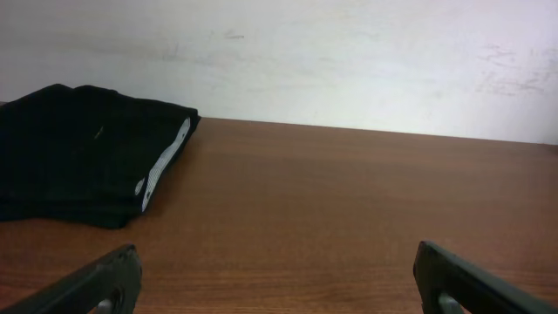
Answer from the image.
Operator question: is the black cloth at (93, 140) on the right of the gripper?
No

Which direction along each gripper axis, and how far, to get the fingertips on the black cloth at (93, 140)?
10.6 inches left, then 3.3 inches down, then 11.9 inches forward

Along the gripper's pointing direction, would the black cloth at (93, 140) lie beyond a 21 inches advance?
No

